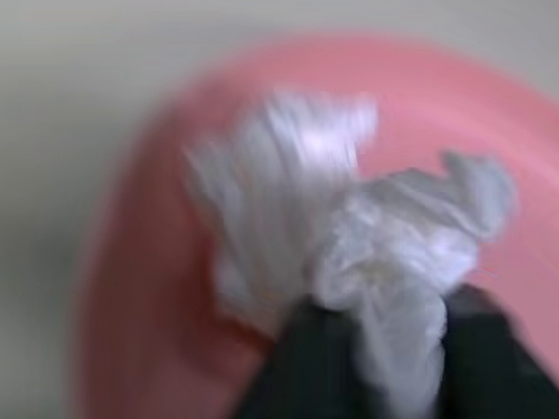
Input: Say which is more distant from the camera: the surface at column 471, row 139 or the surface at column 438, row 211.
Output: The surface at column 471, row 139.
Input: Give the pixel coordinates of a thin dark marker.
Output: Not in frame.
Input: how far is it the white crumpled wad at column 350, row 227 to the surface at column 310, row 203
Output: 29 millimeters.
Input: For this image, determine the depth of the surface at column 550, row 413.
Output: 61 millimeters.
